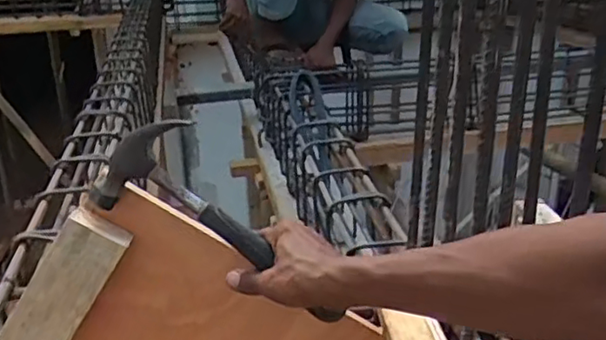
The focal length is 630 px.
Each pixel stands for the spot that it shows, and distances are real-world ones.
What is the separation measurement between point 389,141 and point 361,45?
0.33 m

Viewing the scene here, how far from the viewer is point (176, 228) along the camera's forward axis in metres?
0.60

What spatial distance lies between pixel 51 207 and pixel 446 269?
0.68 m

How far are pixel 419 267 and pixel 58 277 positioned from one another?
0.33 meters

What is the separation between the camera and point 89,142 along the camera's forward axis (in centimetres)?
124.1

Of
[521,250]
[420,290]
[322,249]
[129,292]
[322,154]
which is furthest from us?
[322,154]

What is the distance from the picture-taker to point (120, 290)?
0.61m

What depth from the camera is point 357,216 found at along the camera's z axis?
4.148ft

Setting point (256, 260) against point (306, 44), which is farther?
point (306, 44)

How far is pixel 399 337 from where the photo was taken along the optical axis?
549 mm

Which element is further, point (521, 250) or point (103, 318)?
point (103, 318)

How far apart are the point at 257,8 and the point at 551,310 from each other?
172.2 cm

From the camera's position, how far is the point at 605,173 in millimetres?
2061

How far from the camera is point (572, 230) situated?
38.9cm

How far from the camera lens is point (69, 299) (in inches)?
22.65

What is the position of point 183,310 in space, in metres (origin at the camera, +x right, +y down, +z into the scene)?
(-0.119, 0.139, 0.624)

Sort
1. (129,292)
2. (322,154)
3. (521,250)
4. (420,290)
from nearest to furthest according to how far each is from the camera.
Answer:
(521,250) < (420,290) < (129,292) < (322,154)

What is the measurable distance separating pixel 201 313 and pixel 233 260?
68 mm

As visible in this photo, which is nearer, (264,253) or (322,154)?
(264,253)

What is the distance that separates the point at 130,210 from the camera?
0.59 meters

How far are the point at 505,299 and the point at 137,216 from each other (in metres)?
0.34

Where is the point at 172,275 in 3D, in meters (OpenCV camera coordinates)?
(-0.126, 0.102, 0.610)

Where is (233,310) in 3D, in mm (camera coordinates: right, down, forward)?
(-69, 140, 627)
